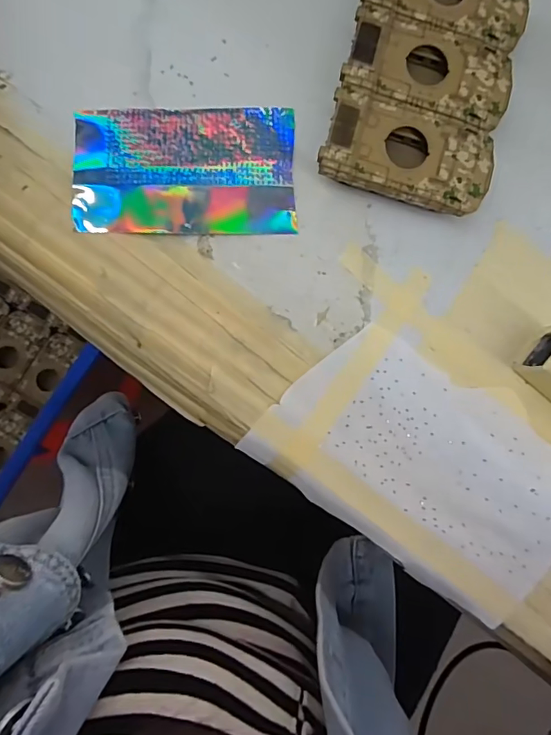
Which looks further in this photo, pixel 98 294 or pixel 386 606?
pixel 386 606

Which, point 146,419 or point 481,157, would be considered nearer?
point 481,157

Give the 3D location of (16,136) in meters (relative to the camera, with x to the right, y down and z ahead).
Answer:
(-0.144, -0.130, 0.268)

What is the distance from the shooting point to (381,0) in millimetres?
252

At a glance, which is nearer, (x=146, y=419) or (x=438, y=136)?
(x=438, y=136)

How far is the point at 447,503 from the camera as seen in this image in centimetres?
27.0

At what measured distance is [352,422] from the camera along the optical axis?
0.269 metres

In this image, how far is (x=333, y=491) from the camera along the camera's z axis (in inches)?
10.66

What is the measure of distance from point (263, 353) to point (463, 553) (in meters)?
0.165

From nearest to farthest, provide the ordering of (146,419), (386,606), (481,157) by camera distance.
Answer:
(481,157)
(386,606)
(146,419)

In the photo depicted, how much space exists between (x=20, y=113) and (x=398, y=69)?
0.216m

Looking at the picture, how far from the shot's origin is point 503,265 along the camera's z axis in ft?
0.897

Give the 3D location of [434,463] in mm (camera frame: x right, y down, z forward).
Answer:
(94, 56, 270)

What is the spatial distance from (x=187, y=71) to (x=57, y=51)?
75mm

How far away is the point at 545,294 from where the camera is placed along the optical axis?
10.80 inches

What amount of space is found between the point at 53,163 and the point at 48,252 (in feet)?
0.170

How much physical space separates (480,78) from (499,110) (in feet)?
0.070

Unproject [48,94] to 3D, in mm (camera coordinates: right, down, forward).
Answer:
(-130, -158, 272)

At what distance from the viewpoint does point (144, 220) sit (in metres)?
0.265

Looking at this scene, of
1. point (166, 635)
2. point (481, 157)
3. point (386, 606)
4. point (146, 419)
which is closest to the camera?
point (166, 635)

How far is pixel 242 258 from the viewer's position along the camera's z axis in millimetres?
273

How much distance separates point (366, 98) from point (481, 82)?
7.0 centimetres

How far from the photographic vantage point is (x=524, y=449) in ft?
0.888
